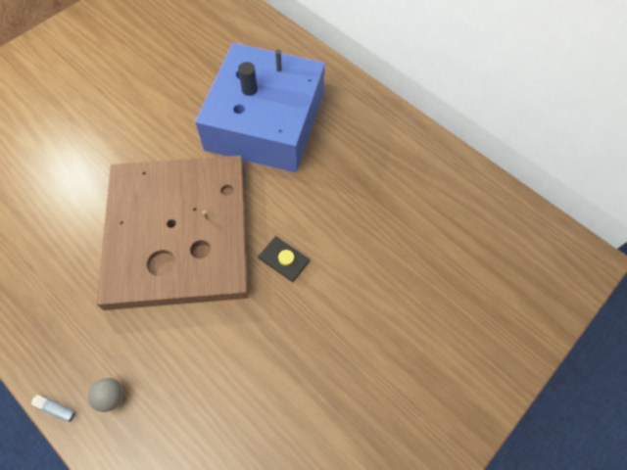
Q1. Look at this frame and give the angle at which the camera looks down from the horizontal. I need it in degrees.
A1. 64°

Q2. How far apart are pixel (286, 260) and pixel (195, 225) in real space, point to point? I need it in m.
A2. 0.136 metres

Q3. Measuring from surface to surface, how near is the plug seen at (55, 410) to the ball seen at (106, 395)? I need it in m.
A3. 0.025 metres

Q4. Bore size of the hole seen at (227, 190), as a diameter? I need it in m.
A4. 0.019 metres

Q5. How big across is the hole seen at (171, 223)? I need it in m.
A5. 0.014 metres

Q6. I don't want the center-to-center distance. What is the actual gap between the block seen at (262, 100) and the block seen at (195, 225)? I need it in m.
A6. 0.008 metres

